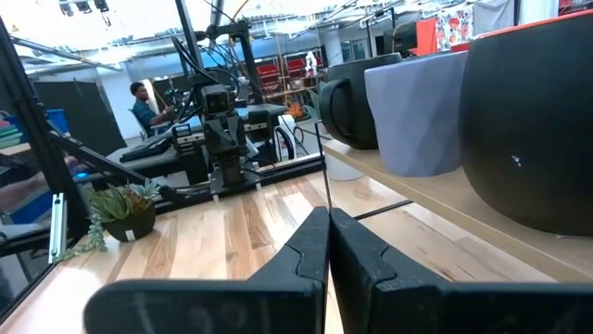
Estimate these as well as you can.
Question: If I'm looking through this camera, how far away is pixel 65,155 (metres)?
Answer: 0.669 m

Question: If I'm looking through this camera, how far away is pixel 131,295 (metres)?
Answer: 0.034 m

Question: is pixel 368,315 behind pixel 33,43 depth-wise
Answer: no

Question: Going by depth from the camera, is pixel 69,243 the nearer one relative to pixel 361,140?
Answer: no

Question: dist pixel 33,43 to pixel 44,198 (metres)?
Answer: 2.847 m

